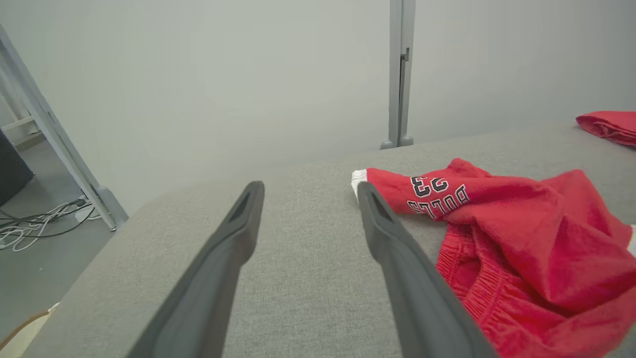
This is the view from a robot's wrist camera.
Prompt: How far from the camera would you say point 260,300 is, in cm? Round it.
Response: Approximately 24cm

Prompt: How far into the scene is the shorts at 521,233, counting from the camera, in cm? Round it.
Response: Approximately 20cm

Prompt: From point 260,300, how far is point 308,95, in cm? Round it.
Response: Approximately 57cm

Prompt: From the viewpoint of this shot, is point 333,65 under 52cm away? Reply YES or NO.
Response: NO

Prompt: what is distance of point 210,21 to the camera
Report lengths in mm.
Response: Approximately 586mm

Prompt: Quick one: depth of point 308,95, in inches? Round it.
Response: Approximately 27in

